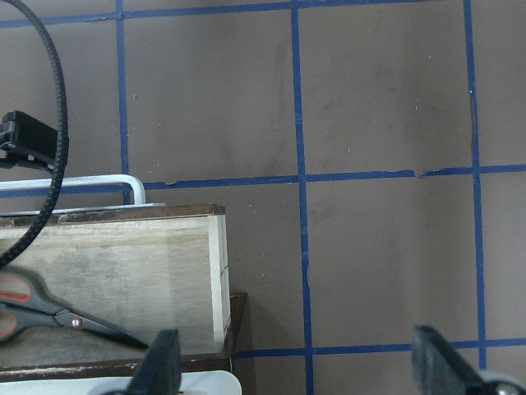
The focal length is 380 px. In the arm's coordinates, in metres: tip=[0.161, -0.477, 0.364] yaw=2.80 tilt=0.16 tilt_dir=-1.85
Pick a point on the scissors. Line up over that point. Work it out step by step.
Scissors: at (28, 306)
Going straight down, the gripper lands at: (279, 256)
Error right in the picture ~ -0.229 m
Error up in the picture ~ -0.023 m
Picture right, in the arm's axes = (cos(yaw), sin(yaw)) = (cos(2.80), sin(2.80)) = (-0.942, 0.335)
Picture up, in the arm's axes = (-sin(yaw), cos(yaw)) = (-0.335, -0.942)
Move = error right * picture right + error up * picture up = -0.229 * (-0.942, 0.335) + (-0.023) * (-0.335, -0.942) = (0.223, -0.055) m
Target = tip + move = (0.161, -0.477) + (0.223, -0.055) = (0.384, -0.532) m
Distance to move = sqrt(0.223**2 + (-0.055)**2) = 0.230 m
Lined up before moving (within 0.02 m)? 0.230 >= 0.02, so no
